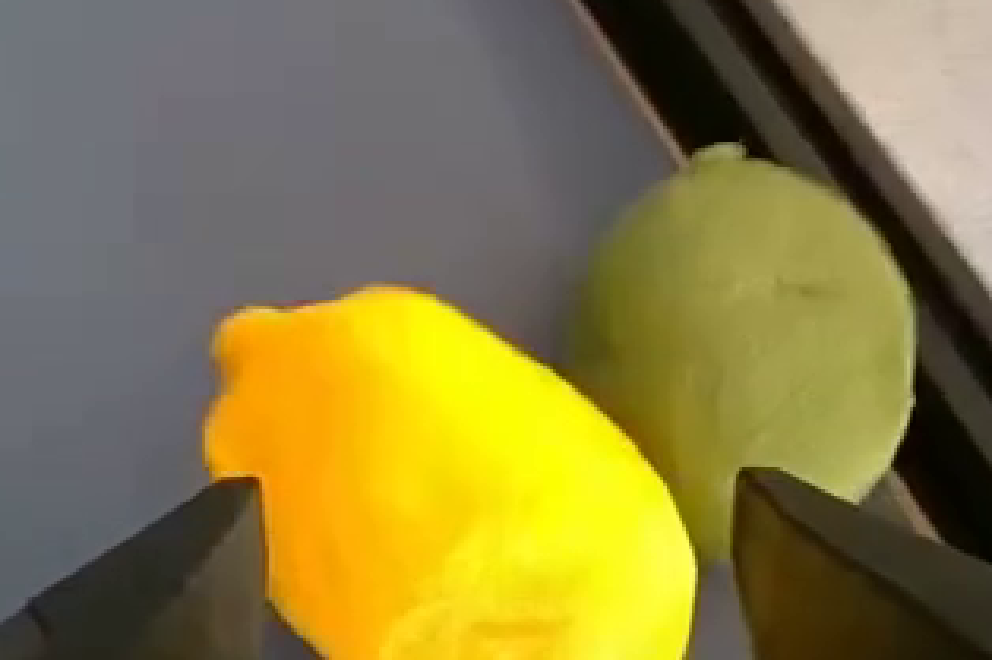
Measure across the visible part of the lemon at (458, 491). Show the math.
Actual span ≈ 4.5 cm
Opposite edges: (309, 646), (564, 383)
Apparent span = √((564 - 309)² + (646 - 383)²) = 366 px
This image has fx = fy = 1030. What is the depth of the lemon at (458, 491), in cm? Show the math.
Distance = focal length · actual span / apparent span = 1030 · 4.5 / 366 = 12.7 cm
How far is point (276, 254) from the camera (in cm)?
17.6
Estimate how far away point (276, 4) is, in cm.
19.5
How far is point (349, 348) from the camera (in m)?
0.124
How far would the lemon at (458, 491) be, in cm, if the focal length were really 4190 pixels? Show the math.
Distance = focal length · actual span / apparent span = 4190 · 4.5 / 366 = 51.5 cm
